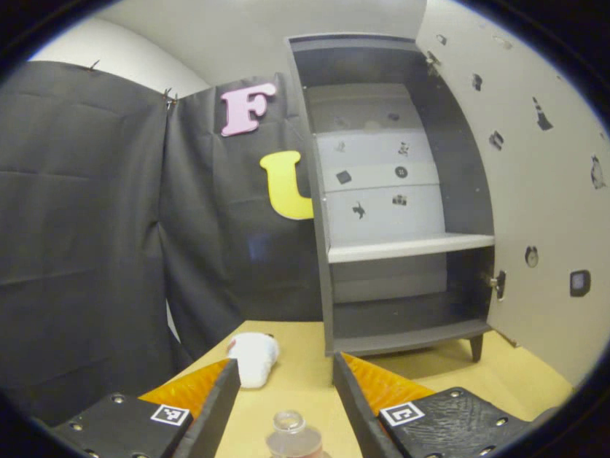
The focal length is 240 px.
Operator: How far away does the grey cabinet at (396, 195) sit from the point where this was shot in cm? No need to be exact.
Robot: 67 cm
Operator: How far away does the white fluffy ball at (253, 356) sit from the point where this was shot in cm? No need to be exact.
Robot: 44 cm
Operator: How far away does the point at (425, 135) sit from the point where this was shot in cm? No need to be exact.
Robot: 65 cm
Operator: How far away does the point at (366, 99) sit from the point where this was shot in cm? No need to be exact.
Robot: 68 cm
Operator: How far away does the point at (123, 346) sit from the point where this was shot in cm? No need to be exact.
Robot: 58 cm
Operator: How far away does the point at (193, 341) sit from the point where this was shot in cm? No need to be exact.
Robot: 94 cm
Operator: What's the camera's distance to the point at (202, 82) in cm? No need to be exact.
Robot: 204 cm
